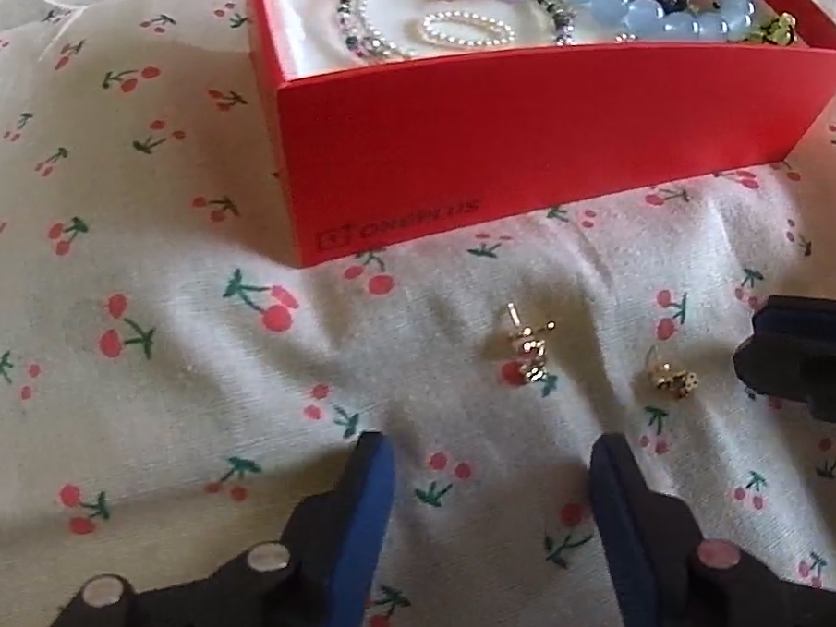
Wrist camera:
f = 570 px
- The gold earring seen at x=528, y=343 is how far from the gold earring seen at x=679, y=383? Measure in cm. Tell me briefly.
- That's roughly 4.3 centimeters.
